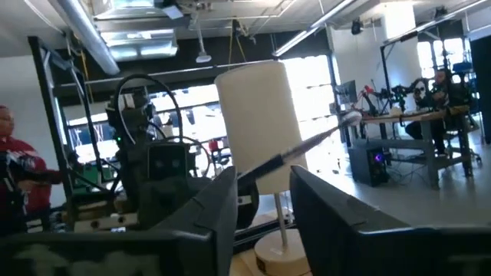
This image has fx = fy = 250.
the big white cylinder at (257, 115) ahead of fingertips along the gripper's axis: 36cm
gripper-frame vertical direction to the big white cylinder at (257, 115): down
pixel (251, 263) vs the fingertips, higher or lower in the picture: lower
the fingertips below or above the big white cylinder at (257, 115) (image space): below
